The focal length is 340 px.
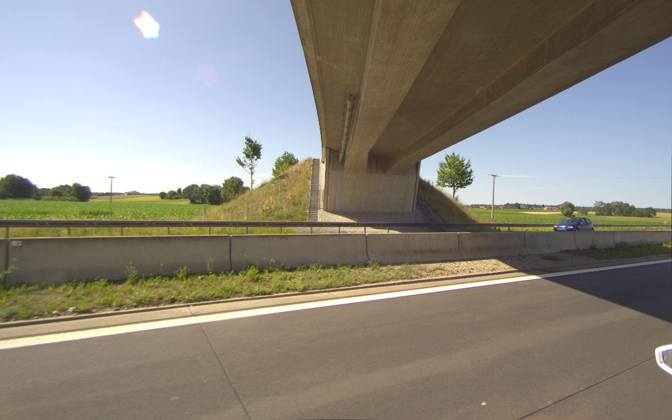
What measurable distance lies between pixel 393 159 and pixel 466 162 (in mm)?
16280

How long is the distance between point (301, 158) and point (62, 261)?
3411cm

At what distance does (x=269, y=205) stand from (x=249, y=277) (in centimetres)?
2505

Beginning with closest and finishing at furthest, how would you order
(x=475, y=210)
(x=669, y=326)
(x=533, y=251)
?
(x=669, y=326) → (x=533, y=251) → (x=475, y=210)

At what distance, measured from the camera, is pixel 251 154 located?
3721 cm

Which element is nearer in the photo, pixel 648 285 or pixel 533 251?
pixel 648 285

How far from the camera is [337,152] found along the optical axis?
27037mm

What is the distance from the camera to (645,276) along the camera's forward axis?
8836 millimetres

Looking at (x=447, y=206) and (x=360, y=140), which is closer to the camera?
(x=360, y=140)

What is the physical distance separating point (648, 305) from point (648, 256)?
9.69 m

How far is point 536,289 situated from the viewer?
22.8 ft

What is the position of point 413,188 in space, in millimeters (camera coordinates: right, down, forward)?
(7905, -2379, 36135)

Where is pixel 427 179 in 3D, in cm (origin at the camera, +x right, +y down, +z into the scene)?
(1117, -402, 4315)

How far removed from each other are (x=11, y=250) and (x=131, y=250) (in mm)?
1660

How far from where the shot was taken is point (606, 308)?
5683 millimetres

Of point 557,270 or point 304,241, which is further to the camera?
point 557,270

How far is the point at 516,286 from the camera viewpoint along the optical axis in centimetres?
721

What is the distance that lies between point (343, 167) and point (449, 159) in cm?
1781

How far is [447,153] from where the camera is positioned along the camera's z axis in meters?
43.4

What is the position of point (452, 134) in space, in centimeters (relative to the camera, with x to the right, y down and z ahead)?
(644, -426, 1946)

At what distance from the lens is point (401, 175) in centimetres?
3476

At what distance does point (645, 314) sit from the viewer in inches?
209

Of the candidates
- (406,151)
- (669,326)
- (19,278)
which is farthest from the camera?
(406,151)
